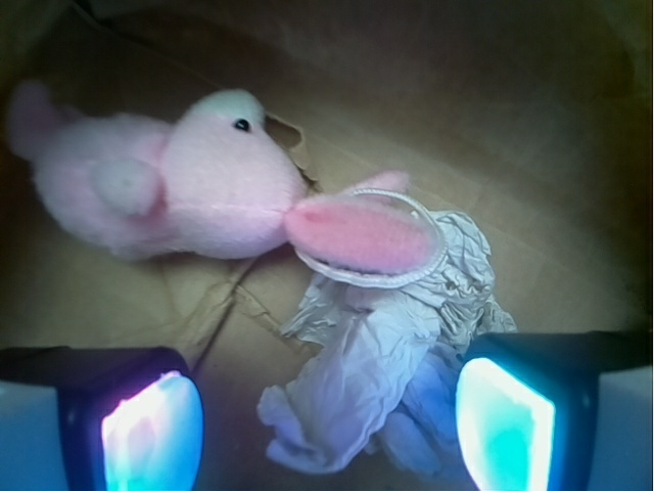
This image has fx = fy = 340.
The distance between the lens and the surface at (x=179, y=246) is 0.08 metres.
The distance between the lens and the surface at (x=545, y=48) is 0.08 metres.
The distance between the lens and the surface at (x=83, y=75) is 0.11 metres.
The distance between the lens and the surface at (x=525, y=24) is 0.08 metres.
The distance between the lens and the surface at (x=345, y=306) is 0.08 metres.
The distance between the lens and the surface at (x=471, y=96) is 0.10 metres.
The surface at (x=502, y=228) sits 0.11 metres from the camera.
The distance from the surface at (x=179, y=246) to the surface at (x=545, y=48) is 0.10 metres.
